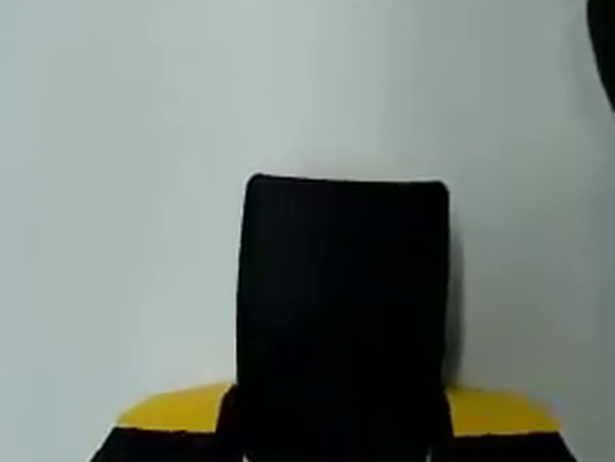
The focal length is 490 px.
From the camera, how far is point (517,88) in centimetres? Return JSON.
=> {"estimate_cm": 14.6}
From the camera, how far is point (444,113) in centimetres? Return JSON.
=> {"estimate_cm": 14.8}
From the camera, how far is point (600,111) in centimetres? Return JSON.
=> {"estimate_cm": 14.1}
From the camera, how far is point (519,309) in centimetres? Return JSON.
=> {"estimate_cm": 13.5}
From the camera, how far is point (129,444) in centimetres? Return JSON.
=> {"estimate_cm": 7.9}
